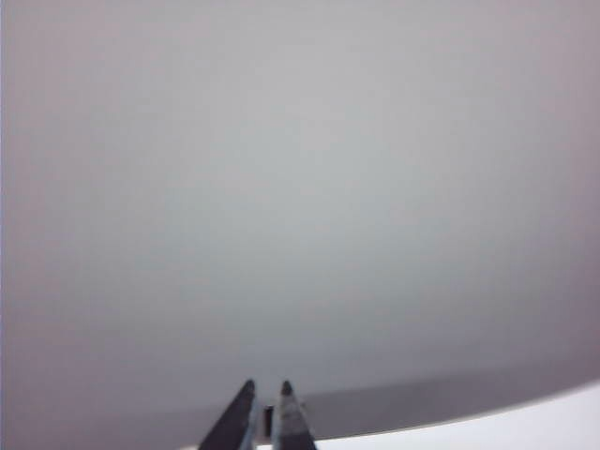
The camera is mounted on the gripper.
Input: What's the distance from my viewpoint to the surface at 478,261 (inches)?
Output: 36.2 in, roughly.
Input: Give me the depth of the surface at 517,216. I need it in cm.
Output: Looks like 89.4 cm.
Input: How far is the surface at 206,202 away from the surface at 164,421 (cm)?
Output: Close to 50.6 cm.
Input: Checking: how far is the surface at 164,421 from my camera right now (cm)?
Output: It's roughly 91.9 cm from the lens.
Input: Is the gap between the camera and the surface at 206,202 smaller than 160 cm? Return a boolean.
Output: true
